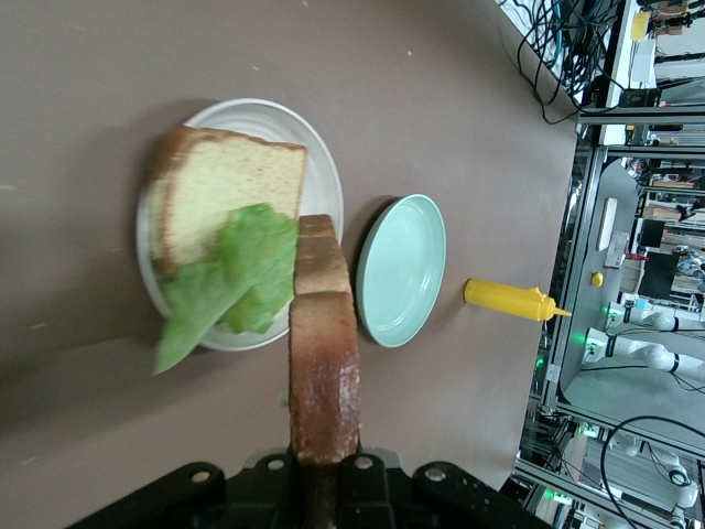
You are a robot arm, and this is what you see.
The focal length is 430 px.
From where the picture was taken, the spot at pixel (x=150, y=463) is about 33.7 cm away.
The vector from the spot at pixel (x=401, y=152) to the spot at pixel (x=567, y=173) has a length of 105.5 cm.
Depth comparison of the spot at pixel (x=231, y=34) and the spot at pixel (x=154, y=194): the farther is the spot at pixel (x=231, y=34).
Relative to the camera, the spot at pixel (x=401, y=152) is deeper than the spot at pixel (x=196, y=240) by 25.0 cm.
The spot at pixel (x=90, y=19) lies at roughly 25.3 cm from the camera.
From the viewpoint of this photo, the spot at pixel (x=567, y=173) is 138.0 cm away.
